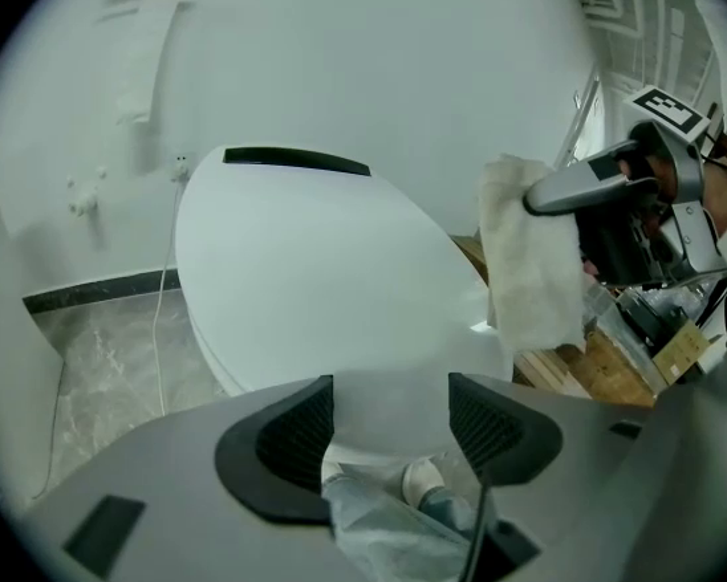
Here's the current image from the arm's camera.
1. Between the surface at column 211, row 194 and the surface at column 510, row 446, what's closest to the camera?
the surface at column 510, row 446
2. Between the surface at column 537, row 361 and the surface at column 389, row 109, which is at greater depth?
the surface at column 537, row 361
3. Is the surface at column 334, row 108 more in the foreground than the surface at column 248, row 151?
no
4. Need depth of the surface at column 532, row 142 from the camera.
89.1 cm
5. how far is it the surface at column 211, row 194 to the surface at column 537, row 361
109.0 cm
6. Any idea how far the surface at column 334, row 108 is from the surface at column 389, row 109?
20.0 cm
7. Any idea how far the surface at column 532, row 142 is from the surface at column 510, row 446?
177.3 cm
